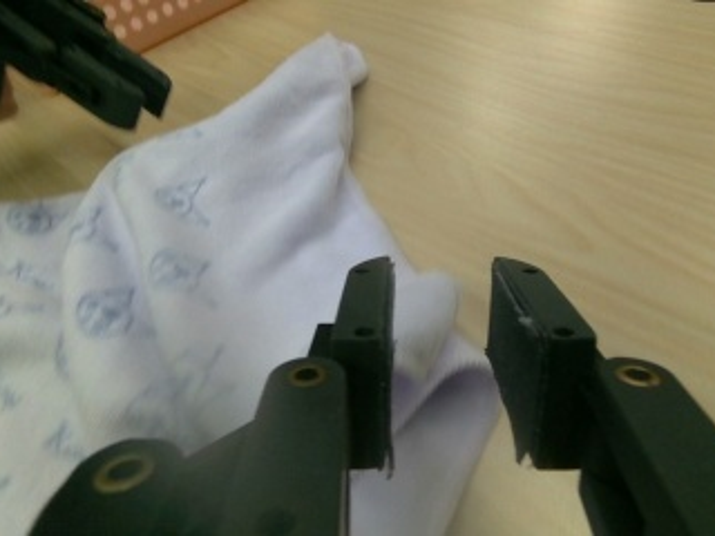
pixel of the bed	Not found.
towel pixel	(217,224)
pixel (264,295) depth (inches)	8
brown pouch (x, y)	Not in frame.
